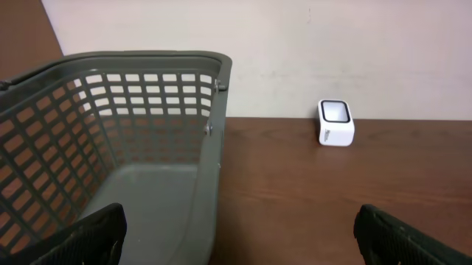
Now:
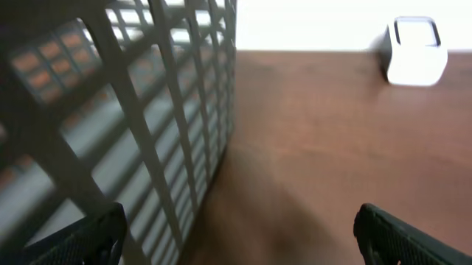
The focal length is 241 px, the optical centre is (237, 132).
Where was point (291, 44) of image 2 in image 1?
[253, 113]
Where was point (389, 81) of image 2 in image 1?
[321, 143]
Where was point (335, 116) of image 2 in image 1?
[283, 172]
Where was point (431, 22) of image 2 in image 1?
[344, 105]
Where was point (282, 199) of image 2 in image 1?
[246, 234]
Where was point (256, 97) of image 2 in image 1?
[227, 158]
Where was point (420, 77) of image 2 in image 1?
[339, 141]
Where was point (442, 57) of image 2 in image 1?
[351, 129]
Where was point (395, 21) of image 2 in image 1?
[321, 103]
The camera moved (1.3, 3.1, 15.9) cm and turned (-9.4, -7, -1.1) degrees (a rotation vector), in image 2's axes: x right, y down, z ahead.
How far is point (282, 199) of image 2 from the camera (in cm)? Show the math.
In image 1: (246, 234)
Lens distortion: small
With the camera's turn undone = (246, 234) rotated by (9.4, 7, 1.1) degrees = (273, 191)
Shift in x = 273 − 282 = -9 px, too small to triangulate
Estimated depth ≈ 29.1 cm
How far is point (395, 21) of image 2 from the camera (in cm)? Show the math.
In image 1: (321, 103)
Lens distortion: small
With the camera's turn undone = (321, 103) rotated by (9.4, 7, 1.1) degrees = (360, 61)
Shift in y = 61 − 21 = 40 px
Pixels from centre = 61 − 132 = -71 px
Depth = (focal length × move down − pixels from centre × move ahead) / shift = (241 × 3.1 − (-71) × 15.9) / 40 = (747.1 − (-1128.9)) / 40 = 1876 / 40 = 46.9 cm
